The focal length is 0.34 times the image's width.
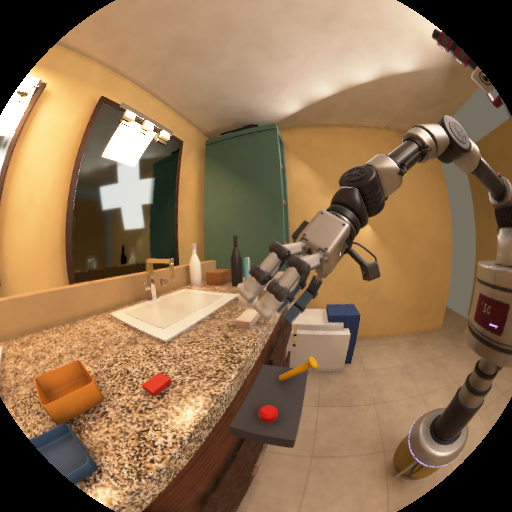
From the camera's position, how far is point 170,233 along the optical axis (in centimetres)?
145.9

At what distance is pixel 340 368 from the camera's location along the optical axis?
1.27 meters

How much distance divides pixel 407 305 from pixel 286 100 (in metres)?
2.73

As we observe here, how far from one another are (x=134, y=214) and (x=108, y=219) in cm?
23.2

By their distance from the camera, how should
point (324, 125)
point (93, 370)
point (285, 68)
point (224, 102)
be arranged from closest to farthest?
point (93, 370)
point (285, 68)
point (224, 102)
point (324, 125)

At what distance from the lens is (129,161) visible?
0.95 meters

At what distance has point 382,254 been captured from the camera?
1.64 metres

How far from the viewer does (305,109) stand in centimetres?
144.4

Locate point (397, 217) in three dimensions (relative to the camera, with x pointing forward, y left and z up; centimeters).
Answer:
(154.3, -163.7, 44.5)

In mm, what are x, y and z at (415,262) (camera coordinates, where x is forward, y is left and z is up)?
(1493, -1904, -78)

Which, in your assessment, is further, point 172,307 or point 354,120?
point 354,120

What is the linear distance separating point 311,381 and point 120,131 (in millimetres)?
2544

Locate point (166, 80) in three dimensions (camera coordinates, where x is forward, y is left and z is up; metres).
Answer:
(0.856, 0.800, 1.568)

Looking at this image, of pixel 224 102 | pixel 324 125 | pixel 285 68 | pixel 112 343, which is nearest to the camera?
pixel 112 343

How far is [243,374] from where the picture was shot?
0.35m

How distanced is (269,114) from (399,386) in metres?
3.03

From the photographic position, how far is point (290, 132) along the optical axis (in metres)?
1.86

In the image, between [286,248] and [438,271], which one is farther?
[438,271]

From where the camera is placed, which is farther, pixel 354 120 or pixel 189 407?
pixel 354 120

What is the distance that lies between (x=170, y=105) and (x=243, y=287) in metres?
2.12

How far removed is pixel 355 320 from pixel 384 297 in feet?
2.33

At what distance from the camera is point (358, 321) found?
1.32m

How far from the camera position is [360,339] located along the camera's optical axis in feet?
5.74
